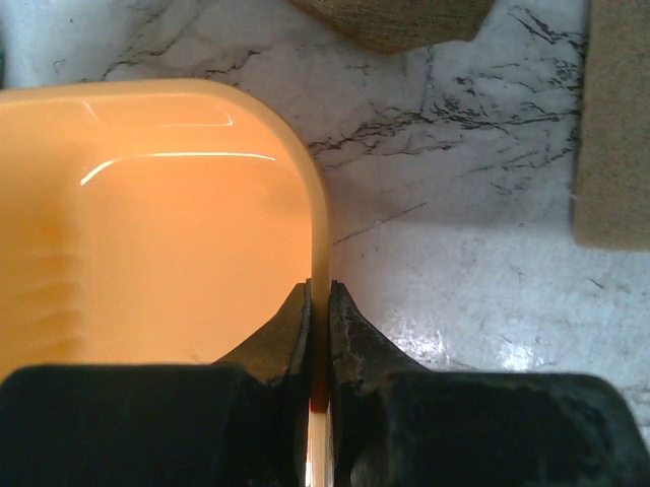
the spot at (208, 202) camera range ... 7.8 in
camera-to-spot at (118, 330) distance ... 8.6 in
the spot at (262, 137) or the spot at (629, 50) farther away ... the spot at (262, 137)
the spot at (399, 290)/the spot at (361, 356) farther from lens ... the spot at (399, 290)
depth to the spot at (269, 362) ... 3.0 in
